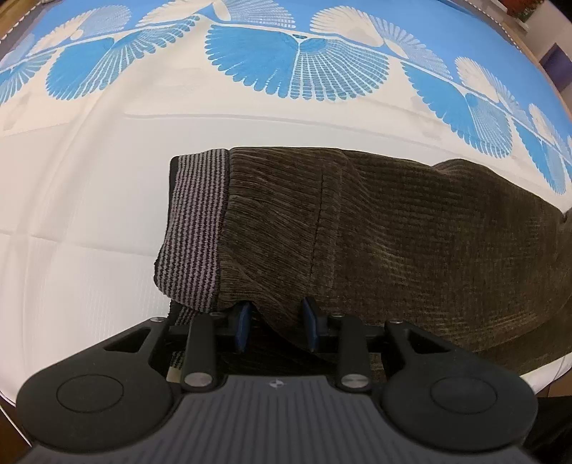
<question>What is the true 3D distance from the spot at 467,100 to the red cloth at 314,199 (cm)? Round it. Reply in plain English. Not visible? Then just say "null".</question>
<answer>null</answer>
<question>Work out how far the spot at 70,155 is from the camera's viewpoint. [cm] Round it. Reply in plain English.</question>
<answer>Close to 22 centimeters.</answer>
